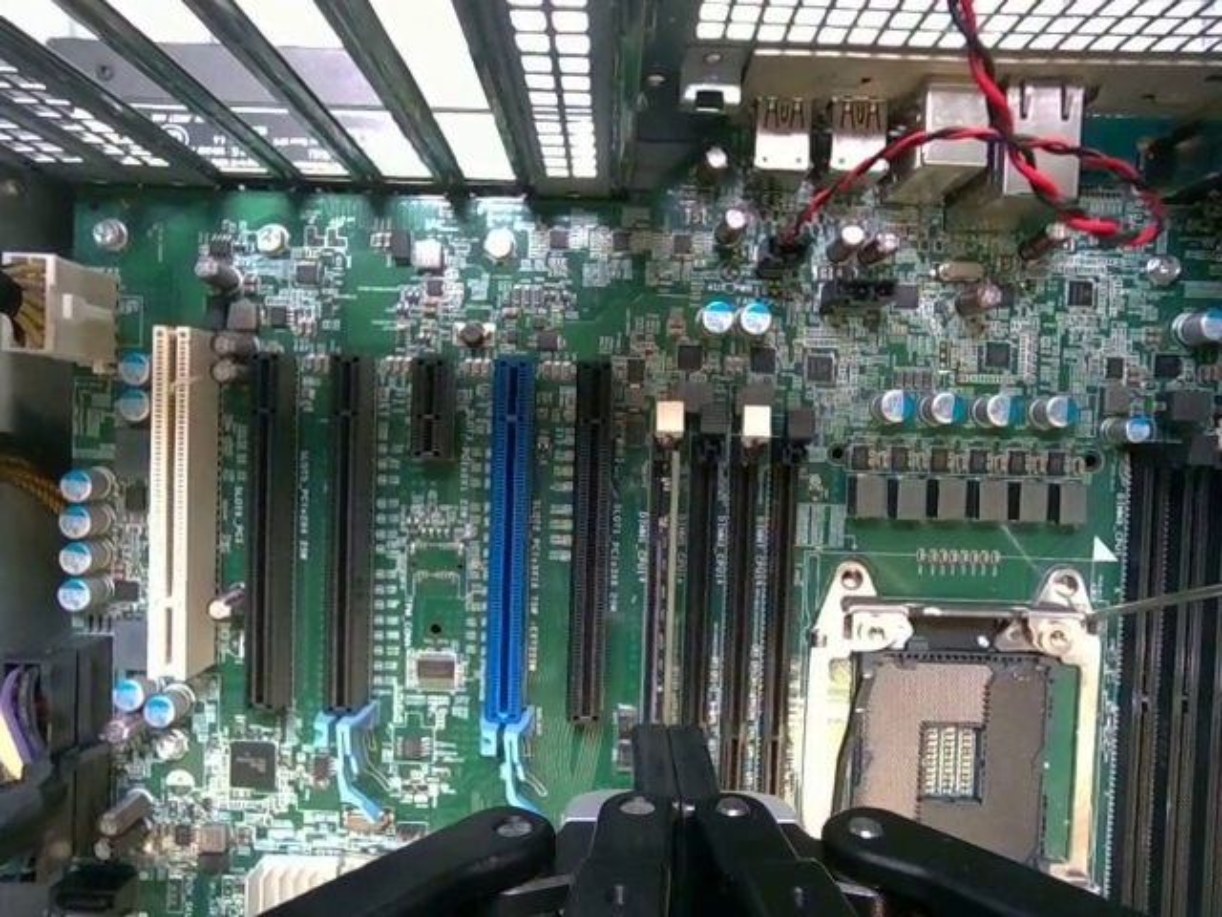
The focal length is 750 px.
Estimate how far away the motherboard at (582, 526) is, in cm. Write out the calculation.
True size ≈ 27.0 cm
Edges: (81, 543), (1130, 508)
Size in pixels = sqrt((1130 - 81)^2 + (543 - 508)^2) = 1050 px
Distance = focal length * true size / size in pixels = 750 * 27.0 / 1050 = 19.3 cm
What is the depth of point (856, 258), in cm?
19.2
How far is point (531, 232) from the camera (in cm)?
19.4
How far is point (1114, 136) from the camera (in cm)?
18.2
